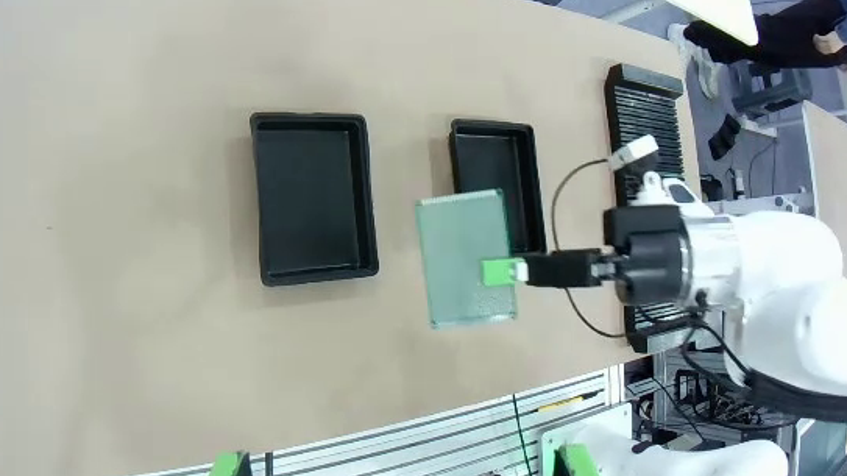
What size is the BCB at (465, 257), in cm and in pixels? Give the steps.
Physical size: about 12.0 cm
Edge pixels: (458, 193), (474, 323)
Apparent size = sqrt((474 - 458)^2 + (323 - 193)^2) = 131 px
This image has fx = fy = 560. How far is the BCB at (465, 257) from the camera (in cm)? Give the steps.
Depth = focal length * physical size / apparent size = 560 * 12.0 / 131 = 51.3 cm
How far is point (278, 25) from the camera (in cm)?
61.8
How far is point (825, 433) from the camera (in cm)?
160.4
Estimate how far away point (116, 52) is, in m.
0.530
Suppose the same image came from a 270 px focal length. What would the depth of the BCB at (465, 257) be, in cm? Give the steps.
Depth = focal length * physical size / apparent size = 270 * 12.0 / 131 = 24.7 cm
